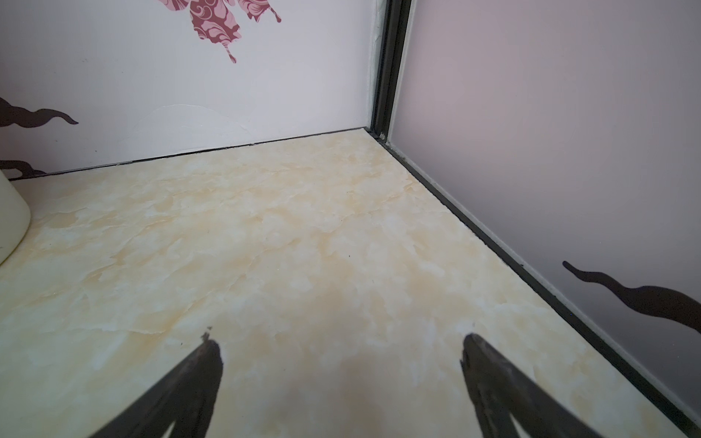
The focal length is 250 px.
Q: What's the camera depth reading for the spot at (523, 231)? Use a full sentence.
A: The z-distance from the camera to the spot at (523, 231) is 30.9cm.
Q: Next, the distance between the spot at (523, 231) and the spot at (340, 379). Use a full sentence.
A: The straight-line distance between the spot at (523, 231) and the spot at (340, 379) is 26.7cm.
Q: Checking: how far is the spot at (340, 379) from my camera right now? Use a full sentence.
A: Seen from the camera, the spot at (340, 379) lies at a depth of 18.0cm.
